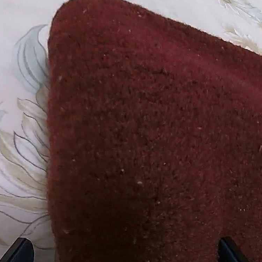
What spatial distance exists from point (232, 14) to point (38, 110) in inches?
13.05

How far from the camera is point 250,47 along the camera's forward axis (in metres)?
0.253

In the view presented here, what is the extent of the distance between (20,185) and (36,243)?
0.036 meters

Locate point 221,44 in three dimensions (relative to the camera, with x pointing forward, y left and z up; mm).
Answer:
(143, -66, 67)

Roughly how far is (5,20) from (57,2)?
0.056 m

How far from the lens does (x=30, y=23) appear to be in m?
0.166

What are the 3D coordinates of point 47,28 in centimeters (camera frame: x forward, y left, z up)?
(16.8, 7.2, 9.6)

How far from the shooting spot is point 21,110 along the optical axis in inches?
5.22

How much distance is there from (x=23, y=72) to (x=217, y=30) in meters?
0.232

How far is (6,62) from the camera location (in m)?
0.144

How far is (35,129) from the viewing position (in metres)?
0.130

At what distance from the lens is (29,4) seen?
0.180m

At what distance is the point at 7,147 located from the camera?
12.1 centimetres

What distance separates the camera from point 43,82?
14.5cm

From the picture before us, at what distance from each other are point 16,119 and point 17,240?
0.078 m

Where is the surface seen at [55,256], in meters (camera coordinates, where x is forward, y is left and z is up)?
(0.102, 0.044, -0.070)

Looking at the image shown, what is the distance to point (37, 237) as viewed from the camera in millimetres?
104
